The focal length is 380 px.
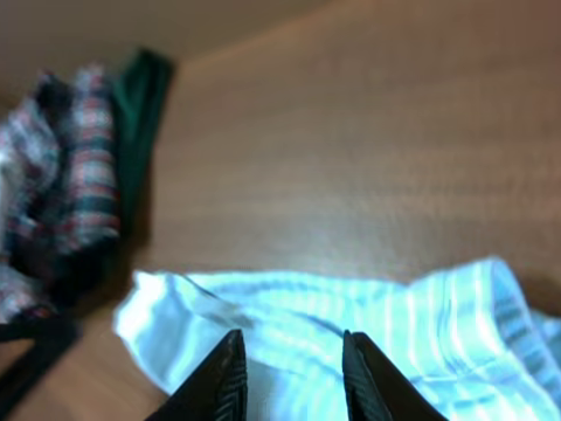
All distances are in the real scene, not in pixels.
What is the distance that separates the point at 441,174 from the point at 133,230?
1.022ft

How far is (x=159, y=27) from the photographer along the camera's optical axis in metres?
0.395

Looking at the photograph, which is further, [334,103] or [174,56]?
[174,56]

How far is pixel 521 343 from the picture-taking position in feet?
0.476

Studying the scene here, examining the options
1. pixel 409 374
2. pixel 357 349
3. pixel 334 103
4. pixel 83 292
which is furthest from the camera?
pixel 83 292

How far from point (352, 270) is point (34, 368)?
17.4cm

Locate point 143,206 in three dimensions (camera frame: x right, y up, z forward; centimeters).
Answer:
(-14.2, 0.4, 40.3)

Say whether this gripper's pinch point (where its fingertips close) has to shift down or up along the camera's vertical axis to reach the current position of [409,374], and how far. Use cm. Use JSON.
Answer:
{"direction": "down", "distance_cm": 4.4}

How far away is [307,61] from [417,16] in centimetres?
9.0

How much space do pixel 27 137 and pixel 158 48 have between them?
0.170 metres

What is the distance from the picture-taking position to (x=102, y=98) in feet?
1.409

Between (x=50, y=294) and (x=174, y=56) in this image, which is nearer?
(x=50, y=294)

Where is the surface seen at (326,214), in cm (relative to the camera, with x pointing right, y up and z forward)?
(3.0, -0.3, 24.4)

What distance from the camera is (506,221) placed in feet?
0.565

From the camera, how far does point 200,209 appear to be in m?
0.335

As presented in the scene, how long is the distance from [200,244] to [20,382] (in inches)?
5.98

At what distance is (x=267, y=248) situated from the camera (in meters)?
0.269

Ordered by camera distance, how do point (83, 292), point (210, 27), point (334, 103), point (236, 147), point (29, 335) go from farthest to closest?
1. point (83, 292)
2. point (210, 27)
3. point (236, 147)
4. point (334, 103)
5. point (29, 335)

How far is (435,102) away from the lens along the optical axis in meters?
0.216

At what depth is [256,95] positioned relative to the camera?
333 mm

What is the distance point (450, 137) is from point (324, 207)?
0.087 metres

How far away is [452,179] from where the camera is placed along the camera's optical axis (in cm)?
19.5

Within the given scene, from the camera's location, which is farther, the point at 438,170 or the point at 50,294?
the point at 50,294

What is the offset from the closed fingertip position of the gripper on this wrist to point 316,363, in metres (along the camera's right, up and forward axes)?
(0.015, -0.052, 0.119)

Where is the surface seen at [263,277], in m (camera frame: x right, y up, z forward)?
(-0.011, -0.046, 0.260)

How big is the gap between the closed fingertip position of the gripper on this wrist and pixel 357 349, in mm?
19

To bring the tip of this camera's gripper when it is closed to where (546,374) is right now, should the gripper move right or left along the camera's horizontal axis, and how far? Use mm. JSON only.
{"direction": "right", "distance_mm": 97}
